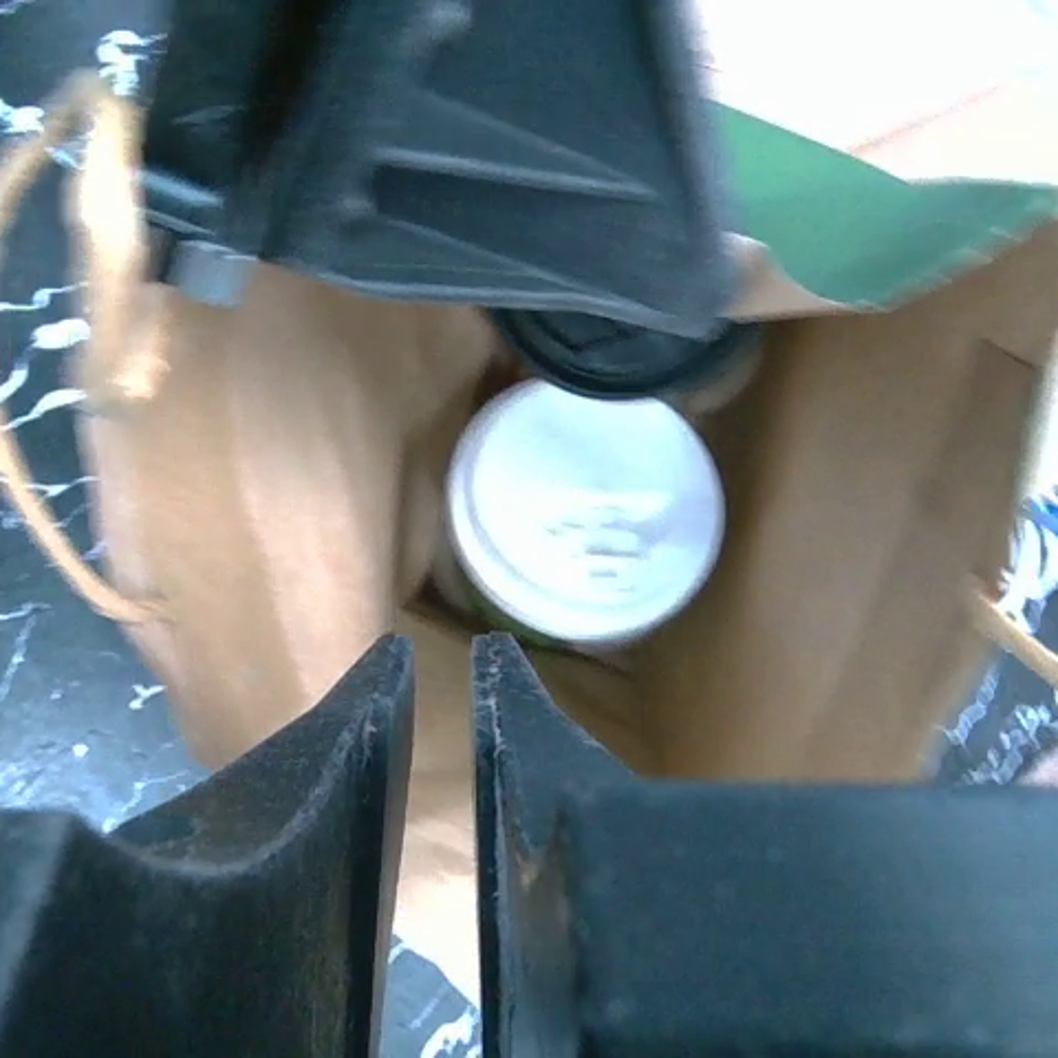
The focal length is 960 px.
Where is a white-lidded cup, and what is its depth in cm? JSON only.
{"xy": [585, 494], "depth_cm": 30.4}
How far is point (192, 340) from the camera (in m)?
0.204
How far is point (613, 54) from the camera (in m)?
0.125
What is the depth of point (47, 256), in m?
0.417
